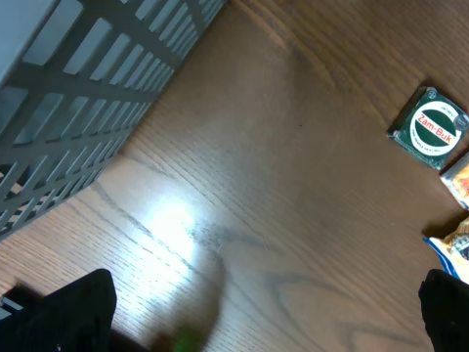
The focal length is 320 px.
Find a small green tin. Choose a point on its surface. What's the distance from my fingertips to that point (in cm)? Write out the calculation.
Where the fingertips would meet: at (261, 288), depth ~ 9.5 cm
Small green tin: at (429, 128), depth ~ 32.5 cm
Forward = object depth - fingertip depth = 32.5 - 9.5 = 23.0 cm
Right of the fingertips ~ 17.0 cm
Down from the fingertips ~ -8.3 cm
Distance = sqrt(forward**2 + right**2 + down**2) = sqrt(23.0**2 + 17.0**2 + (-8.3)**2) = 29.8 cm
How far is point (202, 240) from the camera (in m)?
0.359
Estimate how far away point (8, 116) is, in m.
0.108
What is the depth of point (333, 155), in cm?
35.0
